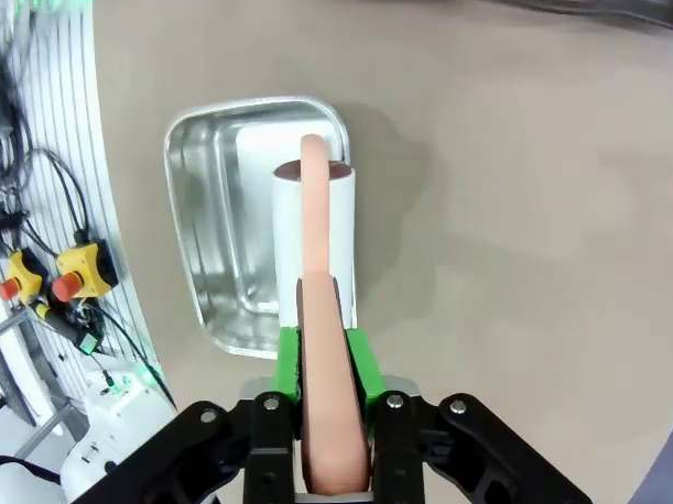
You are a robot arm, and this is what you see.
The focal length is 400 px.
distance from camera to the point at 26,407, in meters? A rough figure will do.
about 0.82 meters

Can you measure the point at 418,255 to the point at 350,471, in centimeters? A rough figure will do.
about 22 centimeters

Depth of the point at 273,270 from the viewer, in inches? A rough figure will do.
about 13 inches

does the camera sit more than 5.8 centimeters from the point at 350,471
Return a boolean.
true

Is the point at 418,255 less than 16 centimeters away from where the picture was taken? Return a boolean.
false

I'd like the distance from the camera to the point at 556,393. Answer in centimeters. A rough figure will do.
about 32 centimeters

